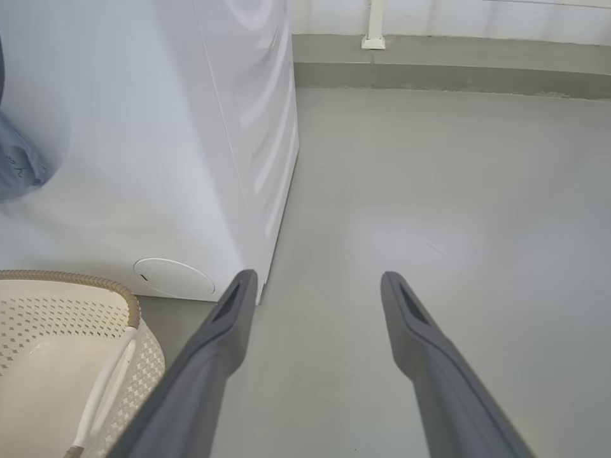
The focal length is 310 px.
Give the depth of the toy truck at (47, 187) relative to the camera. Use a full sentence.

I can't answer that: there isn't a toy truck in the photo.

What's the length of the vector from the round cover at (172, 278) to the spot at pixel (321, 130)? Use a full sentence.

Going straight from the round cover at (172, 278) to the spot at pixel (321, 130) covers 0.507 meters.

